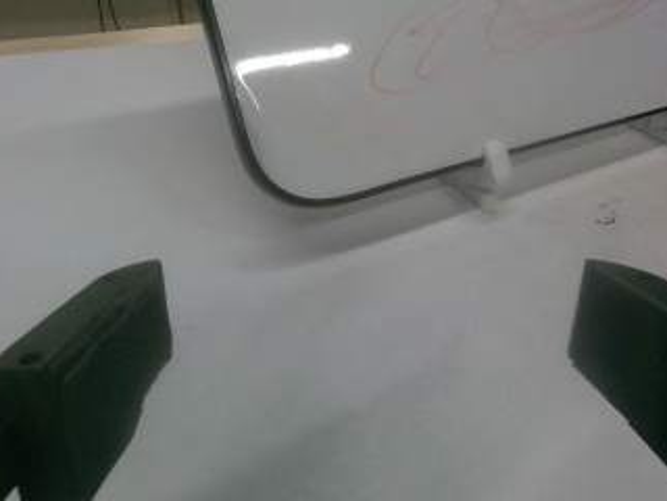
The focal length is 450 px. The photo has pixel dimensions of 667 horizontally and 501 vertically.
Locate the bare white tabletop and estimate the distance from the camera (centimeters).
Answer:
(351, 345), 17.2 centimeters

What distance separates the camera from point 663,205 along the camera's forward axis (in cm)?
25.5

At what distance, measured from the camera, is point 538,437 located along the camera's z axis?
15.4 cm

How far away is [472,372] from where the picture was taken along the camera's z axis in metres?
0.169

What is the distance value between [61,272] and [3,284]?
2.1cm

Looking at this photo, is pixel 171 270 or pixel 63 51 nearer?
pixel 171 270

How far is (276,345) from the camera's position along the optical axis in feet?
0.554

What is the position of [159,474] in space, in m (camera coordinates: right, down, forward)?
(-0.052, 0.067, 0.134)

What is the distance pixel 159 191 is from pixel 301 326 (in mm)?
108

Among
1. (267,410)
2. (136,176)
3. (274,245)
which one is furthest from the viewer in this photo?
(136,176)

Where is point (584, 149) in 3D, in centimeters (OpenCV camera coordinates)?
(16.1, -6.5, 29.3)

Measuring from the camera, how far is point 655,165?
11.23 inches

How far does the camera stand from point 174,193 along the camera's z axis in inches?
8.88

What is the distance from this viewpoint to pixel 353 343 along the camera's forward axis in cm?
17.3

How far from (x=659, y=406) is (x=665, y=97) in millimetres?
283

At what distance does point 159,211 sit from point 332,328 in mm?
104

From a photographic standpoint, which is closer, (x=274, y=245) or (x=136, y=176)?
(x=274, y=245)

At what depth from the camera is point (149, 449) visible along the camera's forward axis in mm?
138
